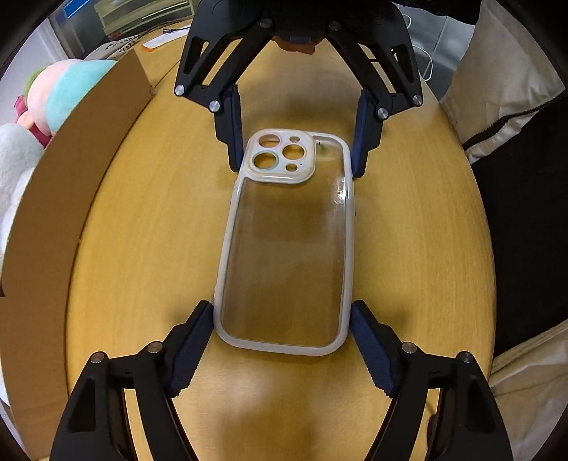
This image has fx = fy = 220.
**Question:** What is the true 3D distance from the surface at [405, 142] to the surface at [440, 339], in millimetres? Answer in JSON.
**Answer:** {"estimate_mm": 168}

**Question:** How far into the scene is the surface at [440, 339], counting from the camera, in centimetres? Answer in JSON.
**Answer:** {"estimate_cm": 11.5}

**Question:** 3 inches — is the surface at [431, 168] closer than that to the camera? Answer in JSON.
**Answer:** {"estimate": false}

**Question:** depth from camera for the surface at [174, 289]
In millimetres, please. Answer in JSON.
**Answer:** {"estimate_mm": 127}

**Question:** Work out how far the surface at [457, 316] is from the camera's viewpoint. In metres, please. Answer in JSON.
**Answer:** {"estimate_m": 0.118}

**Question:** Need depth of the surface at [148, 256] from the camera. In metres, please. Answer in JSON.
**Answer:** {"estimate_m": 0.133}

